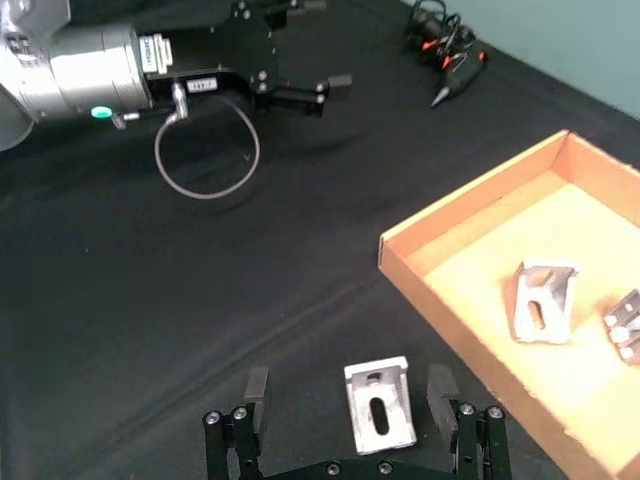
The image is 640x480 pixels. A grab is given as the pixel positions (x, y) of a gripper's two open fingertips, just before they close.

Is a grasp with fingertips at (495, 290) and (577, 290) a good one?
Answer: Yes

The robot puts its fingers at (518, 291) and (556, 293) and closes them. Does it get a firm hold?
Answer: No

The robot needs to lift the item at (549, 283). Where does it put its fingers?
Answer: [[497, 298], [580, 296]]

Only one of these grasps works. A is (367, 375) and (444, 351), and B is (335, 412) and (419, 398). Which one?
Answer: B

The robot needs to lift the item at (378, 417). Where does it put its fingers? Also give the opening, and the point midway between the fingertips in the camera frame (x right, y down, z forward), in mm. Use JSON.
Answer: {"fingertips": [[317, 419], [430, 373]], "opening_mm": 75, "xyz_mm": [34, 94, 239]}

